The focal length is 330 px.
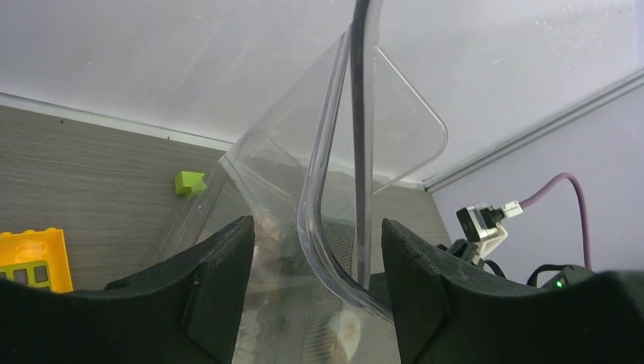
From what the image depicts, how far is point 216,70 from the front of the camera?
434 millimetres

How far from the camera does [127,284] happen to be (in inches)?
2.85

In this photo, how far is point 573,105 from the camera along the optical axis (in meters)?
0.840

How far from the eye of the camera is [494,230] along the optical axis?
0.345 metres

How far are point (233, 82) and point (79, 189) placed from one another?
0.760ft

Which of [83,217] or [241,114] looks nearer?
[83,217]

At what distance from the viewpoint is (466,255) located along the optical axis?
31.9 centimetres

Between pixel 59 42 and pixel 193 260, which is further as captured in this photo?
pixel 59 42

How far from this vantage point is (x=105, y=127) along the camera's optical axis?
42.7cm

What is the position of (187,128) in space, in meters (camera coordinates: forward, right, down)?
(0.514, -0.212, -0.088)

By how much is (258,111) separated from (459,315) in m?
0.501

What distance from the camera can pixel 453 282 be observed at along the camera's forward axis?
73mm

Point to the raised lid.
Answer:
(395, 129)

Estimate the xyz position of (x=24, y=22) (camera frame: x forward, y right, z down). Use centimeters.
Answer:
(31.8, -29.0, -15.8)

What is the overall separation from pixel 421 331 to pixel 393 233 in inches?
1.55

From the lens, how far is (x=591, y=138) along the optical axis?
825 mm

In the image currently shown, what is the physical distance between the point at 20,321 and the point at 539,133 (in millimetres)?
1076

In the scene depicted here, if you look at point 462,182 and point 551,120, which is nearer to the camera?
point 551,120
